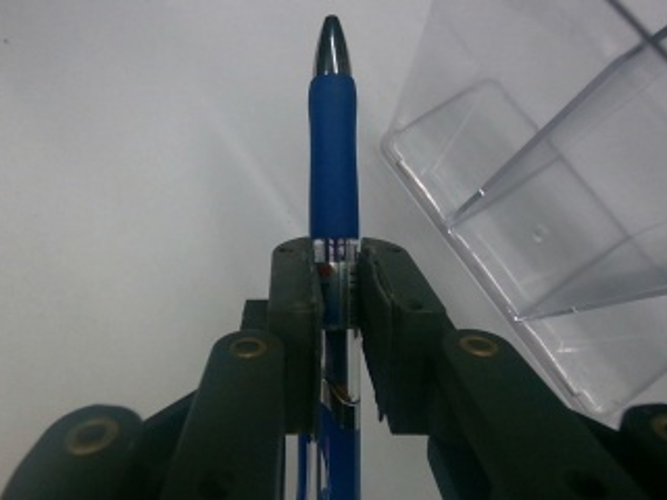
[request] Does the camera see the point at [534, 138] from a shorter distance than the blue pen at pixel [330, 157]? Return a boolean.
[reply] False
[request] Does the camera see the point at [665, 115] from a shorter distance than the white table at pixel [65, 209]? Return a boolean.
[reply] False
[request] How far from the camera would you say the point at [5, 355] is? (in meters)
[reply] Around 0.148 meters.
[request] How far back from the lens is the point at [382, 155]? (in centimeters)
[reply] Roughly 17.9 centimeters.
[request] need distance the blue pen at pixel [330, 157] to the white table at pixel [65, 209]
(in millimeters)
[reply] Best guess: 126 millimeters.
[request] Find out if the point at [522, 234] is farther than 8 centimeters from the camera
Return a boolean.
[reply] True
